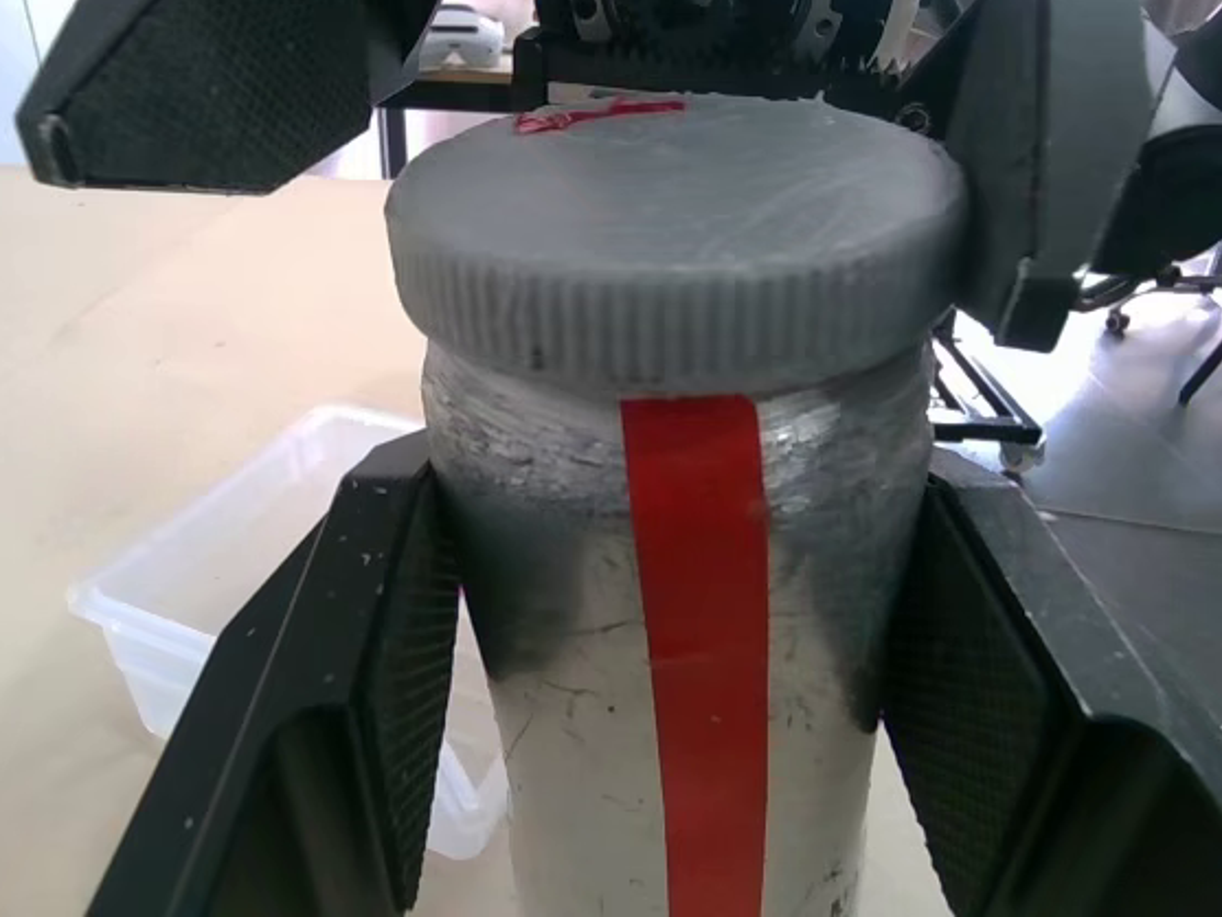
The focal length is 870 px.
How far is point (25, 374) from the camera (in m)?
0.39
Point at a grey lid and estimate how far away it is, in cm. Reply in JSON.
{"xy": [729, 246], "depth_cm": 5.9}
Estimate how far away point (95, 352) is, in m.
0.41
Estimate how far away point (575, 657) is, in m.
0.07
